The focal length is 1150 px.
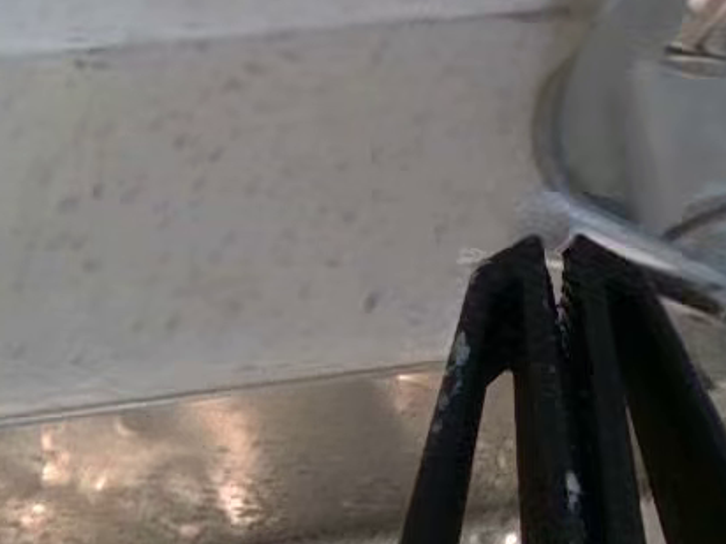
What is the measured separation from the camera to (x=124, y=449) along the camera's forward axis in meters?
0.295

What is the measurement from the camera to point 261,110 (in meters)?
0.294

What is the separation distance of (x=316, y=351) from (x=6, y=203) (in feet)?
0.271

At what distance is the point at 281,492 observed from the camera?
1.183 ft

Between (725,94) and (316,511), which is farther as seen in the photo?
(316,511)

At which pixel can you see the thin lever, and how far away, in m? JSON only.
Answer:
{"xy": [696, 282], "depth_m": 0.200}

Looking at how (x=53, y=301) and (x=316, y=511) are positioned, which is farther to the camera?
(x=316, y=511)

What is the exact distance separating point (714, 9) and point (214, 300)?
13.2 cm

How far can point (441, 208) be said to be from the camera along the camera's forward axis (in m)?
0.287

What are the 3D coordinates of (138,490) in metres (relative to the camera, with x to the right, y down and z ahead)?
(-0.064, 0.063, 0.335)

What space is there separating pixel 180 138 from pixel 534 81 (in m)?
0.092

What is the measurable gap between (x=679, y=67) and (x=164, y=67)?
0.135m

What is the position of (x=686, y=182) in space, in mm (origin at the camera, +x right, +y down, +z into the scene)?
(62, -17, 216)

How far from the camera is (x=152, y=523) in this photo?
1.228 ft

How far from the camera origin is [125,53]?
297 mm

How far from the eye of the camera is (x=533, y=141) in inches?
11.59

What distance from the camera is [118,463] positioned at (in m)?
0.309
